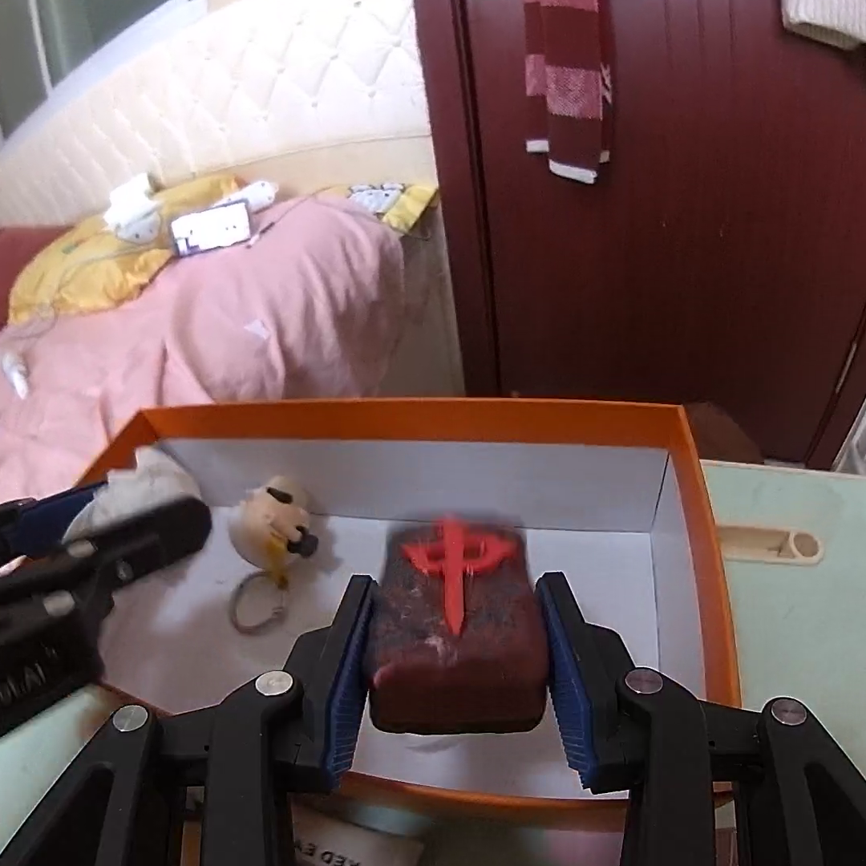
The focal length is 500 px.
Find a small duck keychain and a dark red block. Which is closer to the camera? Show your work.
Small duck keychain: at (271, 532), depth ≈ 19.0 cm
Dark red block: at (458, 659), depth ≈ 8.5 cm
Comparison: 8.5 < 19.0
Closer: dark red block
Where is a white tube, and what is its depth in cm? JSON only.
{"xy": [369, 865], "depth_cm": 10.8}
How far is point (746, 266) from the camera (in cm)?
63.9
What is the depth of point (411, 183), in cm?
72.3
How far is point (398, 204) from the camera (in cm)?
68.6
